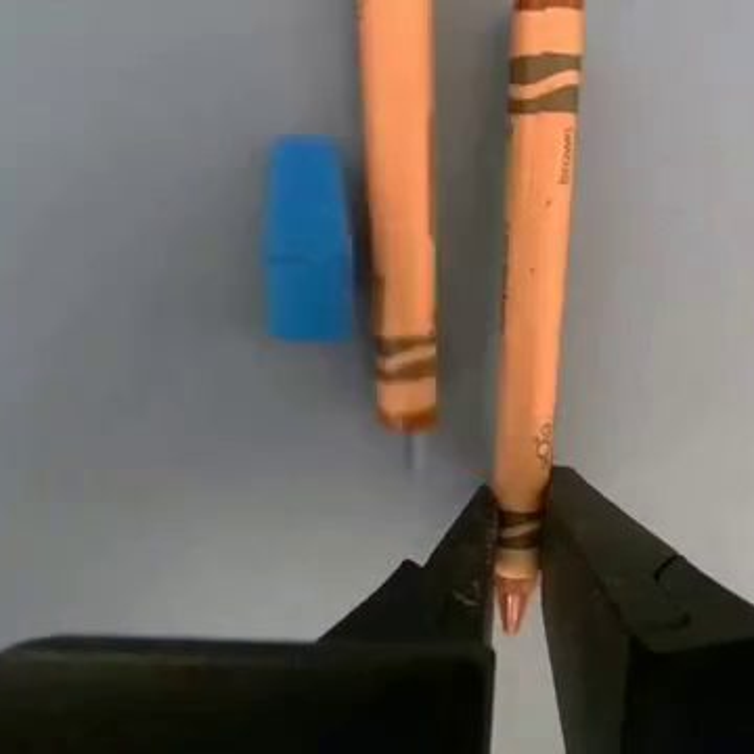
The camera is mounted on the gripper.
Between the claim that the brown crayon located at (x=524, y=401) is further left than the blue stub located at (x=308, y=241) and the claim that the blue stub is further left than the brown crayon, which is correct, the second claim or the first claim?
The second claim

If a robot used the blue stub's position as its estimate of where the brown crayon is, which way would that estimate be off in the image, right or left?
Left

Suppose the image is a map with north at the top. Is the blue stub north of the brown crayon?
Yes

